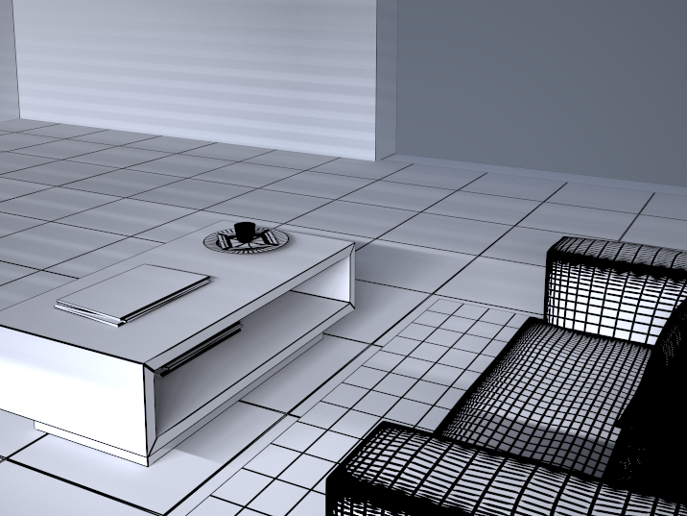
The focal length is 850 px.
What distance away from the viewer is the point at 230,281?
9.86ft

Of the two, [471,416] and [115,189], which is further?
[115,189]

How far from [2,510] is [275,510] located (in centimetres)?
74

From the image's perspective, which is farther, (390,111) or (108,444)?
(390,111)

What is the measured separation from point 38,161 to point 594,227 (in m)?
4.15

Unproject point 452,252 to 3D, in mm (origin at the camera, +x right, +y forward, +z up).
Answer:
(575, 4486, 31)

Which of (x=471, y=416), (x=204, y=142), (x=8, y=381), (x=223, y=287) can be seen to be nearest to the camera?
(x=471, y=416)

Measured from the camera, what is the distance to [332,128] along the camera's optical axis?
6.66 m

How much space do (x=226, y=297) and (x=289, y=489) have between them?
0.66 m

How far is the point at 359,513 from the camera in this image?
1.60 meters

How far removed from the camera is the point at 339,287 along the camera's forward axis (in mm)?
3455

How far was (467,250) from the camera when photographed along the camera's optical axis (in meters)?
4.51

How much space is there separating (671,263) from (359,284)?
1704mm

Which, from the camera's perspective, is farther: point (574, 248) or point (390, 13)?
point (390, 13)

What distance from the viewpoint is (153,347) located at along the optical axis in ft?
8.25

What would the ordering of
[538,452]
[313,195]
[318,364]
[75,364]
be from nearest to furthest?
1. [538,452]
2. [75,364]
3. [318,364]
4. [313,195]

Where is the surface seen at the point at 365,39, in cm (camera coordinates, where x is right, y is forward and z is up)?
(16, 629, 165)

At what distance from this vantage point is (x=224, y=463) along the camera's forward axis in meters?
2.68

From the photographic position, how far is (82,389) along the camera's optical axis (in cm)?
257

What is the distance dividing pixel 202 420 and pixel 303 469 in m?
0.42

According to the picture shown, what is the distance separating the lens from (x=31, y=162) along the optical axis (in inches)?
256

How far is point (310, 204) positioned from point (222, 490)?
3011mm

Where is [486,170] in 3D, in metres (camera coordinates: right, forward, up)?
(1.07, 6.27, 0.65)
